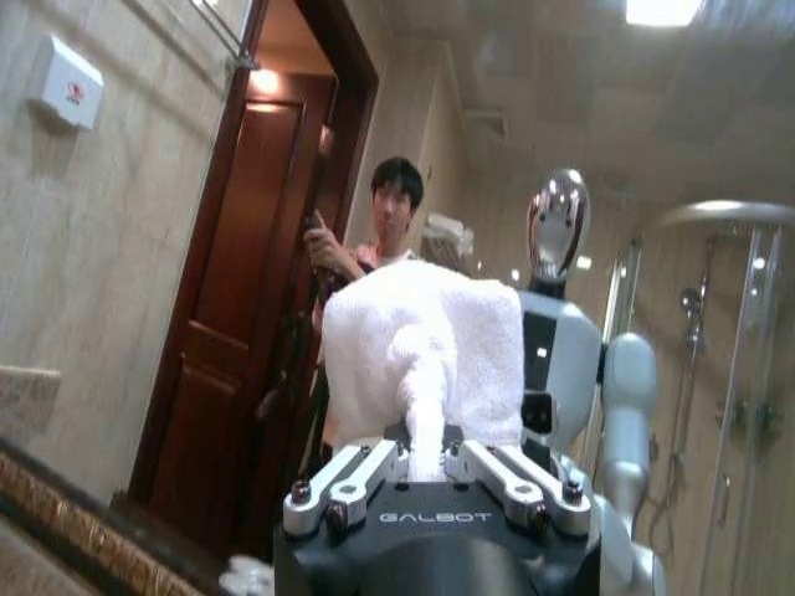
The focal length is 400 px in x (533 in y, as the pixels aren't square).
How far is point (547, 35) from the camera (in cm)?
171.8
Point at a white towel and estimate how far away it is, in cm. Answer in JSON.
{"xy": [424, 338], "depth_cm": 19.0}
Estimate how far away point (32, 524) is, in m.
0.35
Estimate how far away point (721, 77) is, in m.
1.64
